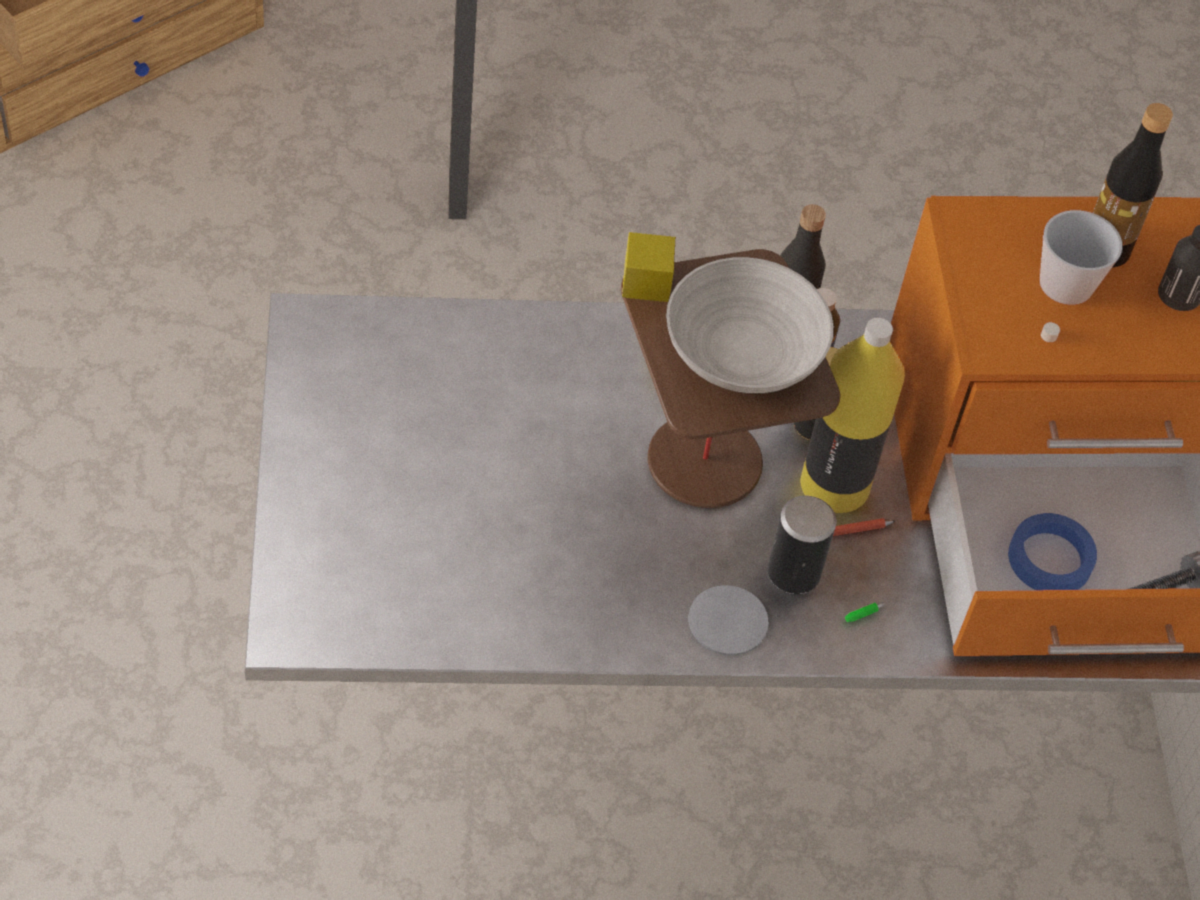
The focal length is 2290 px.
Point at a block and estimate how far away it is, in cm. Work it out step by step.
Position in the image: (649, 267)
Edges: (645, 299), (652, 234)
Size in the image = √((652 - 645)² + (299 - 234)²) = 65 px
True size ≈ 7.7 cm
Distance = focal length · true size / size in the image = 2290 · 7.7 / 65 = 271.3 cm
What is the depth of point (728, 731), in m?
3.667
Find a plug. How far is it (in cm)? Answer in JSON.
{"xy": [863, 611], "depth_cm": 275.1}
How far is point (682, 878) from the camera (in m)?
3.509
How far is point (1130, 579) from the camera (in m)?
2.806
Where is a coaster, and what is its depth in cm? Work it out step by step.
Position in the image: (728, 620)
Edges: (689, 620), (767, 620)
Size in the image = 767 - 689 = 78 px
True size ≈ 9.4 cm
Distance = focal length · true size / size in the image = 2290 · 9.4 / 78 = 276.0 cm
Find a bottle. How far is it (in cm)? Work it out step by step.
Position in the image: (1134, 179)
Edges: (1107, 173), (1155, 193)
Size in the image = √((1155 - 1107)² + (193 - 173)²) = 52 px
True size ≈ 5.9 cm
Distance = focal length · true size / size in the image = 2290 · 5.9 / 52 = 259.8 cm
